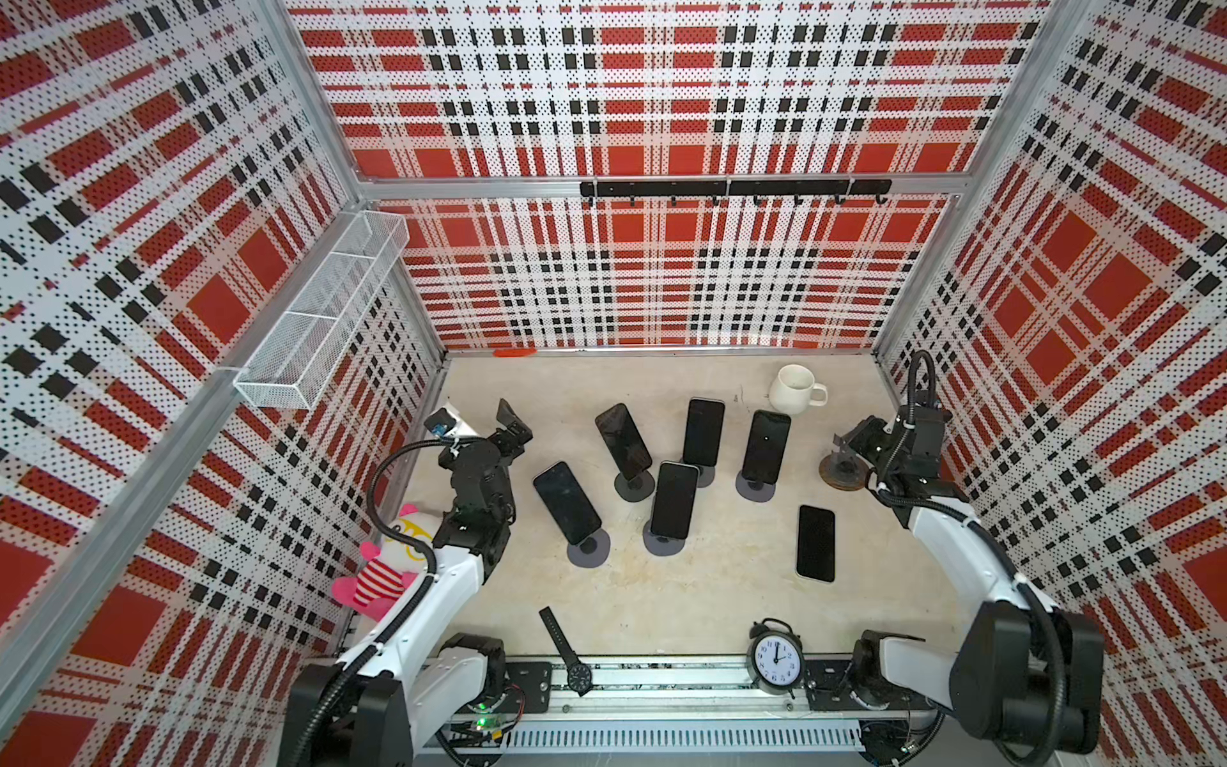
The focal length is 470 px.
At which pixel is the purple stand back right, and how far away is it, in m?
(752, 490), 0.973 m
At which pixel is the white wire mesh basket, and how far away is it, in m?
(292, 365), 0.695 m
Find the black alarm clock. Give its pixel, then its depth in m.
(774, 656), 0.756 m
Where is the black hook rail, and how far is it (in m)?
(673, 190), 0.890 m
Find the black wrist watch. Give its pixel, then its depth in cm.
(579, 675), 75.8 cm
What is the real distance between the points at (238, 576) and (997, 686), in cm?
91.0
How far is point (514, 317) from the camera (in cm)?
120.0
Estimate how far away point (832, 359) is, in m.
1.24
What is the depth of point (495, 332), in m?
1.25
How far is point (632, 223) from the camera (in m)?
0.99
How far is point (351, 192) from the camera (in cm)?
89.5
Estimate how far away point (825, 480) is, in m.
0.92
